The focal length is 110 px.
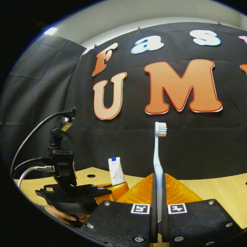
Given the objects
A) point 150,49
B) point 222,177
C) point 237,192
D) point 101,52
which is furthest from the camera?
point 101,52

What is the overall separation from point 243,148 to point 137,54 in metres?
0.79

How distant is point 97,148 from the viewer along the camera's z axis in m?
0.69

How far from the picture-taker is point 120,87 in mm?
576

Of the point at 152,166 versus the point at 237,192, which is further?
the point at 152,166

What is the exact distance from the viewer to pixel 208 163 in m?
0.33

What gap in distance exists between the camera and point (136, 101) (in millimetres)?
513

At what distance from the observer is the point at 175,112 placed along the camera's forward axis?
1.338 ft

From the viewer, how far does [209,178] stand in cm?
32.1

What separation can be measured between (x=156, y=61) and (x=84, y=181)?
762 mm

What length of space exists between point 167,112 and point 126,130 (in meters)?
0.23

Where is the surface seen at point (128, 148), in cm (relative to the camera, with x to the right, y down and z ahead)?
(2.3, 14.5, 54.7)

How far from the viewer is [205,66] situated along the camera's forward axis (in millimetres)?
315

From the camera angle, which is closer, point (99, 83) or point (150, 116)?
point (150, 116)

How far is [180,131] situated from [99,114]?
477 millimetres

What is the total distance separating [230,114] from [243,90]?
0.15 m

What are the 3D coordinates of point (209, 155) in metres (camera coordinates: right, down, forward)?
(0.343, 0.154, 0.325)

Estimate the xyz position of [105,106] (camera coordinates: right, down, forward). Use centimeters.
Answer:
(-11.4, -11.5, 64.6)

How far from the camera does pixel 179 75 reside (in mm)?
386

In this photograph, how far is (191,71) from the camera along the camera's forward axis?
352 millimetres

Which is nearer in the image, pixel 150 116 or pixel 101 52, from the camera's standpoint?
pixel 150 116

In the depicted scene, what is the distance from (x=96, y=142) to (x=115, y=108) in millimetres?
277

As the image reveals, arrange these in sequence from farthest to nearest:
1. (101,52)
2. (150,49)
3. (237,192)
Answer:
1. (101,52)
2. (150,49)
3. (237,192)
